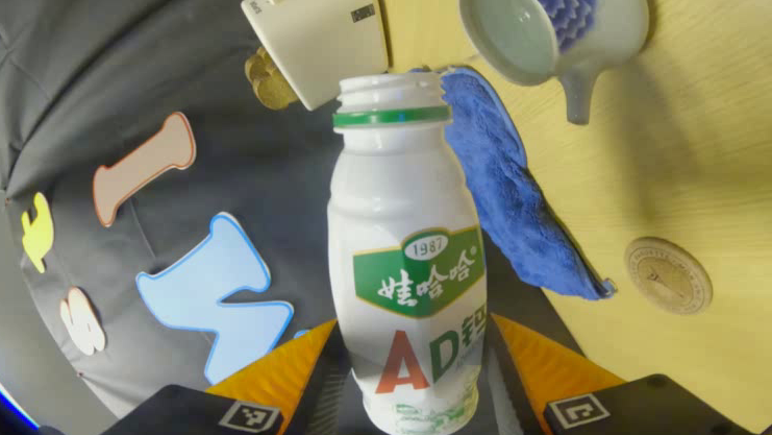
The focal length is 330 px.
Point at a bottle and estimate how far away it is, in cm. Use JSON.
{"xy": [402, 218], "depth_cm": 8.9}
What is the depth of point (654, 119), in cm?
16.0
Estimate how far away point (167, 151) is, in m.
0.49
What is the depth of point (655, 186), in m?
0.19
